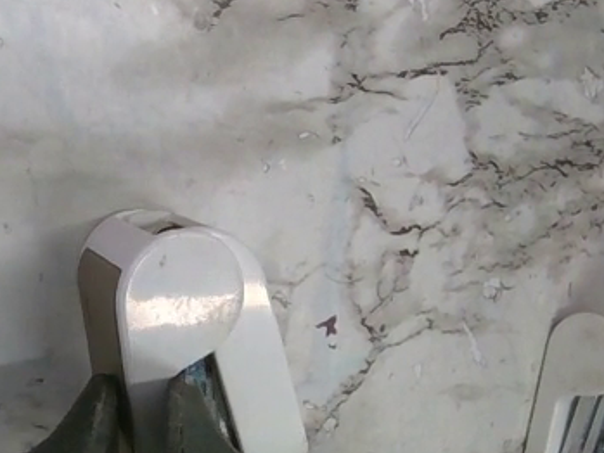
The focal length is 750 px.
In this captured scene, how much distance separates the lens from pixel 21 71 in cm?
14.0

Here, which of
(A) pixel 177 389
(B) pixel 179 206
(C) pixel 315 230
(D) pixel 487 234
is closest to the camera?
(A) pixel 177 389

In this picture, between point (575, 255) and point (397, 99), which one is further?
point (575, 255)

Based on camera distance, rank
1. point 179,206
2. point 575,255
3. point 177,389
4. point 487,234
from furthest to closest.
point 575,255
point 487,234
point 179,206
point 177,389

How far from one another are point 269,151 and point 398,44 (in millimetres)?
46

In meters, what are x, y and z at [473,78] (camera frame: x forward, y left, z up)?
(0.215, -0.044, 0.039)

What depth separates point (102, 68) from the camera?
15.0 centimetres

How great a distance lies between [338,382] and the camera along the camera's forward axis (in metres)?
0.20

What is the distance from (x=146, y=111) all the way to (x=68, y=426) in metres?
0.07

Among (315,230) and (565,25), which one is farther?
(565,25)

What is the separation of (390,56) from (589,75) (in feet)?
0.26

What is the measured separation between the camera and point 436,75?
0.677ft

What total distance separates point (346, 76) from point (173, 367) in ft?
0.29

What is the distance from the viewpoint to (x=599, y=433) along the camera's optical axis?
247 millimetres

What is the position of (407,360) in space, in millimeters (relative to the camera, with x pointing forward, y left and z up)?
(218, -29, -38)

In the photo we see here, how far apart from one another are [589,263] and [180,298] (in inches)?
6.74

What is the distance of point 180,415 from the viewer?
11.4cm

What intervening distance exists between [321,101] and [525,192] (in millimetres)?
82

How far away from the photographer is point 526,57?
0.23 metres

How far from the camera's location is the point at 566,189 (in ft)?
0.81

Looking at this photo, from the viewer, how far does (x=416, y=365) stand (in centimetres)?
22.1

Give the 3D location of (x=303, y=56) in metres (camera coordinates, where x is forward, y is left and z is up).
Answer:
(0.180, 0.001, 0.039)
